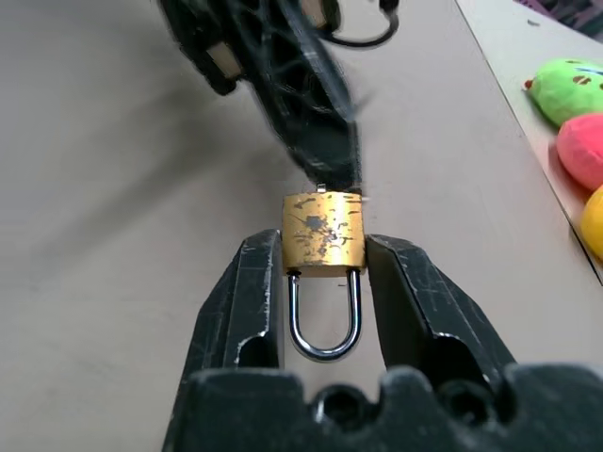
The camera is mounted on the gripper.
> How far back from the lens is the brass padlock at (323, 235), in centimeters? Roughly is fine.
approx. 10 centimeters
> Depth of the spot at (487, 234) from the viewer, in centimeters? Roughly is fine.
approx. 23 centimeters
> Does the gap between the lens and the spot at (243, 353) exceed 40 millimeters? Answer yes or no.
yes
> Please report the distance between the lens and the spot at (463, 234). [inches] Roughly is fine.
approx. 9 inches
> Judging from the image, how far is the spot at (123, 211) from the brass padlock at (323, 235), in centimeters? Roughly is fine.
approx. 9 centimeters
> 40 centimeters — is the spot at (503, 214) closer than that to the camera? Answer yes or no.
yes
